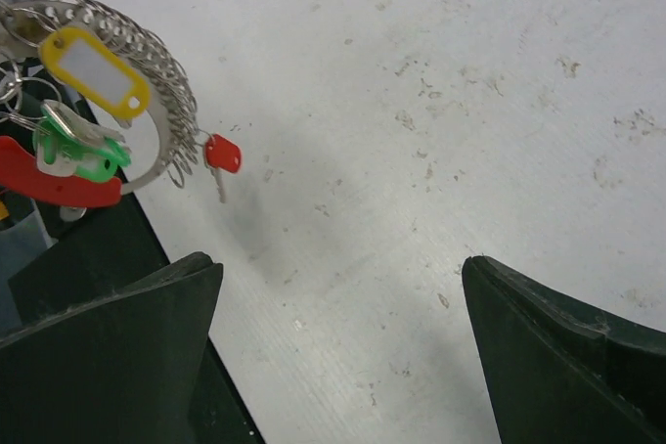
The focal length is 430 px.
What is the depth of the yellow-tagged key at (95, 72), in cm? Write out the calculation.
Physical size: about 2.3 cm
Opposite edges: (80, 92), (113, 52)
Size in the image = sqrt((113 - 80)^2 + (92 - 52)^2) = 52 px
Distance from the camera = focal length * physical size / size in the image = 430 * 2.3 / 52 = 19.0 cm
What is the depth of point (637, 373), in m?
0.06
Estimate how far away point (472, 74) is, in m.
0.35
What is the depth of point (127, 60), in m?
0.20
